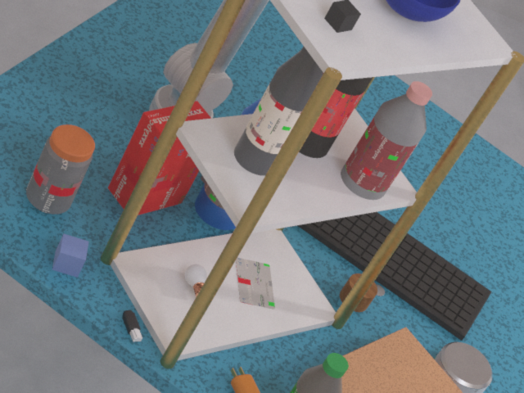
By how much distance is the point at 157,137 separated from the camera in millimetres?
2015

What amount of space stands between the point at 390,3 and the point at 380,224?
63.1cm

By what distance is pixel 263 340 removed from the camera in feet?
6.674

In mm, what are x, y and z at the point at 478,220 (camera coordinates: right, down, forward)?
(361, 40, 2430)

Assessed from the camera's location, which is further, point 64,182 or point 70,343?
point 70,343

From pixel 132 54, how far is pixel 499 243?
2.226ft

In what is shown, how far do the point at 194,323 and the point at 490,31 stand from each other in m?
0.525

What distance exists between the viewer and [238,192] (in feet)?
5.932

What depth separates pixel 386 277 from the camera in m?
2.213

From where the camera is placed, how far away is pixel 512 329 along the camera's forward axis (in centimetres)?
227.0

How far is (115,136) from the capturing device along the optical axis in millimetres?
2211

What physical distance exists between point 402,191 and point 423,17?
1.005ft

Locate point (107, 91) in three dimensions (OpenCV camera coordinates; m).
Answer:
(-0.241, -0.164, 2.278)

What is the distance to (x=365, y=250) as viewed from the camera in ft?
7.344

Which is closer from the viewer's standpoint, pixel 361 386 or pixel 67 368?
pixel 361 386

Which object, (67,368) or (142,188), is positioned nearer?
(142,188)

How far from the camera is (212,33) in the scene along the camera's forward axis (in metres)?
1.753
